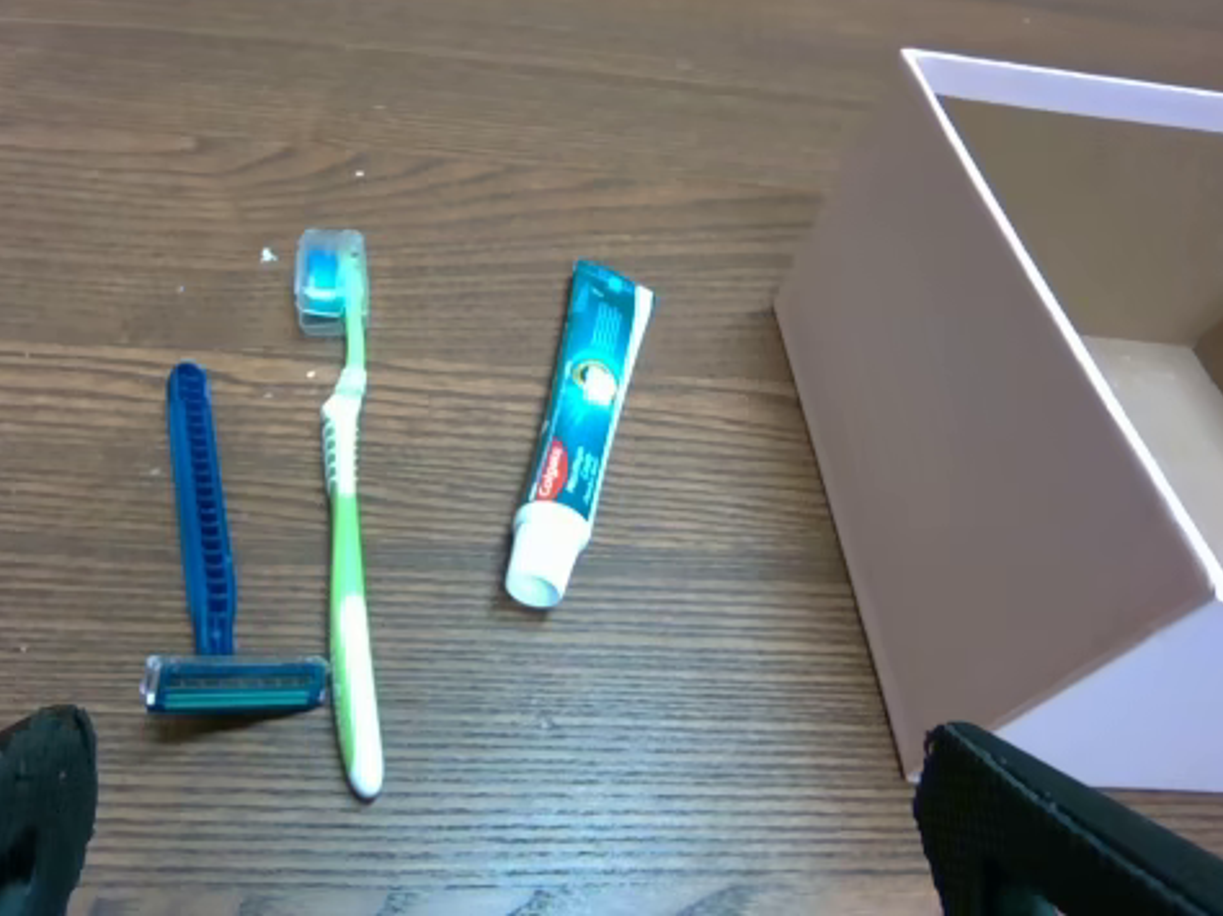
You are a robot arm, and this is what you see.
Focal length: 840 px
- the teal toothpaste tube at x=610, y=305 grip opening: 0.020 m
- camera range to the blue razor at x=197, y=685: 0.187 m
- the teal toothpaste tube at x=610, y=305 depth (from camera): 0.296 m
